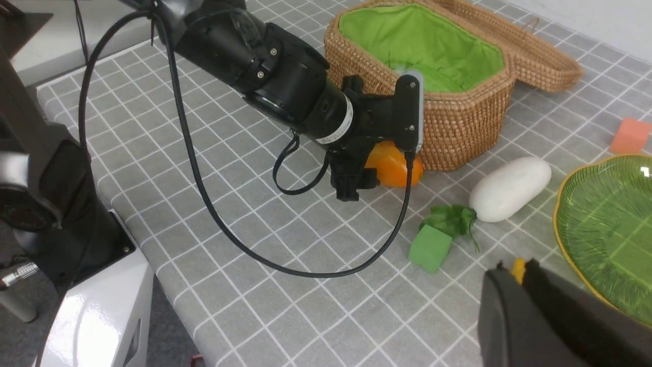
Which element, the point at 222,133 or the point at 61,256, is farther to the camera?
the point at 222,133

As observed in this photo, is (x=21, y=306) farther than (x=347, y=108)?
Yes

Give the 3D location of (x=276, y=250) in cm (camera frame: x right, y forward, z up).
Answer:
(-7.4, 56.9, -7.2)

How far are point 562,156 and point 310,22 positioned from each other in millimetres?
535

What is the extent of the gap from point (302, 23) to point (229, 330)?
2.083 feet

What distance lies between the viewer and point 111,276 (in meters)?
0.569

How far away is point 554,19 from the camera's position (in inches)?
34.48

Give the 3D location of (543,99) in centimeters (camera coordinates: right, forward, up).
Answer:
(32.5, 72.8, 14.5)

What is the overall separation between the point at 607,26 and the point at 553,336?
0.898 m

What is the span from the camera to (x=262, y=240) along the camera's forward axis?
0.579 metres

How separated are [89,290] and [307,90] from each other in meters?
0.381

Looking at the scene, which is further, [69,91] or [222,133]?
[69,91]

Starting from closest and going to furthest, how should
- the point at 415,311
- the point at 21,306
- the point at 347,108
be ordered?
the point at 347,108 < the point at 415,311 < the point at 21,306

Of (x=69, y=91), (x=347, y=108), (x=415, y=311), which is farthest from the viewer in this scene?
(x=69, y=91)

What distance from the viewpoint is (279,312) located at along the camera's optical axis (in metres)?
0.516

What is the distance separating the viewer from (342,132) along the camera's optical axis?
464 millimetres

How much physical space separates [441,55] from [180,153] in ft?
1.373

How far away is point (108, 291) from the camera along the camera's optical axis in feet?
1.851

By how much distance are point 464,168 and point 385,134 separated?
0.668 feet

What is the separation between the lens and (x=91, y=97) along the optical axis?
0.793m

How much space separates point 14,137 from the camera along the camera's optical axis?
16.54 inches

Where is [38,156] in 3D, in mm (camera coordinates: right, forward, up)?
(-287, 447, 34)

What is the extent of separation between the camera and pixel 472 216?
554 mm
